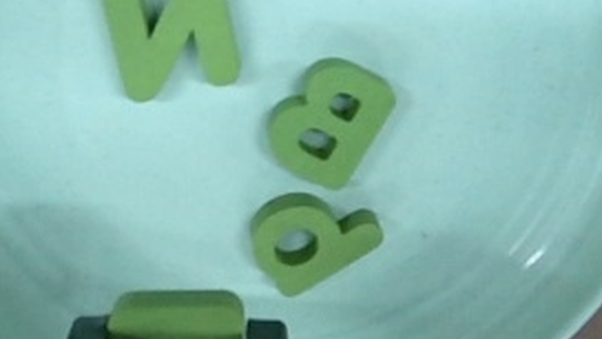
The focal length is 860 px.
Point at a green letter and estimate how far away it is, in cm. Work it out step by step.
Location: (193, 14)
Edges: (114, 43), (228, 18)
Size in pixels = √((228 − 114)² + (43 − 18)²) = 117 px
Physical size ≈ 2.8 cm
Depth = focal length × physical size / size in pixels = 860 × 2.8 / 117 = 20.6 cm
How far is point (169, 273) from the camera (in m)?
0.23
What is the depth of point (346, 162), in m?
0.21
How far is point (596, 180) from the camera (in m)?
0.21
